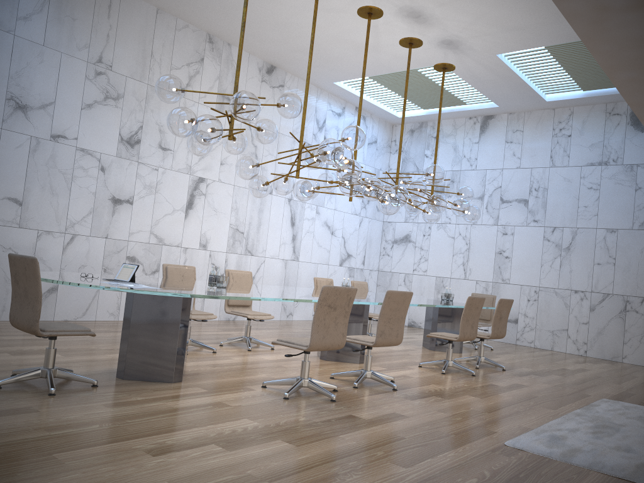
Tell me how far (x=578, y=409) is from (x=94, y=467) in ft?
15.2

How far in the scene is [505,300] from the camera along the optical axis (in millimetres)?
7759

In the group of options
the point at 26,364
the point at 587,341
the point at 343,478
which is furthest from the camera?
the point at 587,341

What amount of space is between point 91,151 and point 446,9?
5536 millimetres

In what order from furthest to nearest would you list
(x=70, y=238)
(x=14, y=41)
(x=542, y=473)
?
(x=70, y=238) → (x=14, y=41) → (x=542, y=473)

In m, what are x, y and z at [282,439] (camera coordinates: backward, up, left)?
(-3.62, -1.28, 0.26)

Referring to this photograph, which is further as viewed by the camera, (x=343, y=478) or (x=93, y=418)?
(x=93, y=418)

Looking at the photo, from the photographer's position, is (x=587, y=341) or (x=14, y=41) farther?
(x=587, y=341)

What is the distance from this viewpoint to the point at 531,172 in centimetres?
1187

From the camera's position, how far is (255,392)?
15.9 ft

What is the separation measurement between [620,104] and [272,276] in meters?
7.62

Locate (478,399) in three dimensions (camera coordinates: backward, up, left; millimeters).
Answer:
(-5600, -1582, -1569)

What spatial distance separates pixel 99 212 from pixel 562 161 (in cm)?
893

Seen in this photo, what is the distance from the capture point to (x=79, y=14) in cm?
795

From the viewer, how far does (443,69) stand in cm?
899

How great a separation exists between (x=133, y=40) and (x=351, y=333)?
560 cm

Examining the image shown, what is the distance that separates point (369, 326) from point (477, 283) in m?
3.84

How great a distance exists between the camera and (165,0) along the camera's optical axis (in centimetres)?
860

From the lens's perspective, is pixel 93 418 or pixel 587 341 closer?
pixel 93 418

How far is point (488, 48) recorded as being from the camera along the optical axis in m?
9.08

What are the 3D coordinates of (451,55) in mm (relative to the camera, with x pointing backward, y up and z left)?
(-9516, 3182, -2205)

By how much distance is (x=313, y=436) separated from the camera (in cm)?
376

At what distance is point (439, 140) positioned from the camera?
13.3 meters
